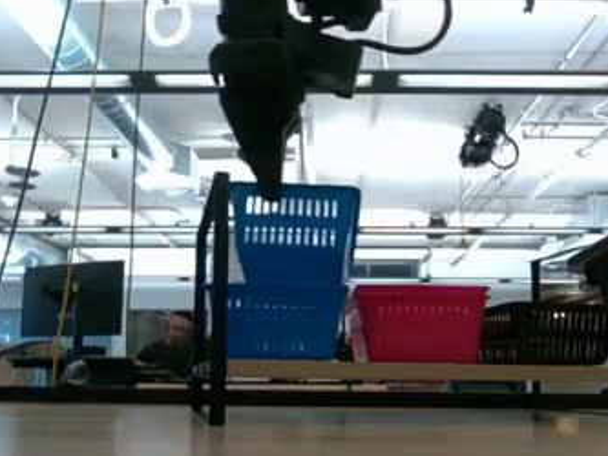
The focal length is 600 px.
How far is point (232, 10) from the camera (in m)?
0.47
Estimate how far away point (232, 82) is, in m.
0.48
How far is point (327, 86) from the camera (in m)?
0.50
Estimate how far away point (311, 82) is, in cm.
50.5
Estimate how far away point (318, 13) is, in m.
0.51
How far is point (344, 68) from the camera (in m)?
0.47
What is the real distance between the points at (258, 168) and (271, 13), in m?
0.12
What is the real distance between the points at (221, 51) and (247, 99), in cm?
6.0
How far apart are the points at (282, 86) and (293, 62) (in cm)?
5.6
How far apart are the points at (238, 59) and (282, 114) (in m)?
0.07
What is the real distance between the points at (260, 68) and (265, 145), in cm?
8.5
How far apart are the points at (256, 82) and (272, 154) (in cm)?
5.9
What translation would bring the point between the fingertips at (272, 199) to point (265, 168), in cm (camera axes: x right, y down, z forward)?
-0.5, -2.3, -1.3
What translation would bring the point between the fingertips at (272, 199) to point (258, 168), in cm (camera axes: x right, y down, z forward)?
-1.1, -2.3, -1.3
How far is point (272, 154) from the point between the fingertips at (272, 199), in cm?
3.7
